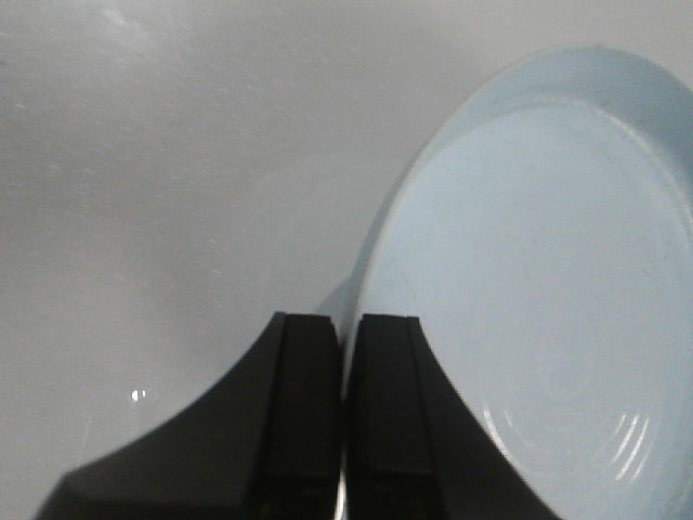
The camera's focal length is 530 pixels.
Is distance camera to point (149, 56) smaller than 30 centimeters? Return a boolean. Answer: true
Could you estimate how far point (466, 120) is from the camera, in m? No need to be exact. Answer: I'd estimate 0.14 meters.
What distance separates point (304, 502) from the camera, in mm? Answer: Close to 72 millimeters.
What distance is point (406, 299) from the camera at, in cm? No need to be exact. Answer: Maybe 14 centimeters.
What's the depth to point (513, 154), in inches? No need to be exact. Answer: 6 inches or so.
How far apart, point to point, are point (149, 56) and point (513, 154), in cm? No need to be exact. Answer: Best guess: 13 centimeters.
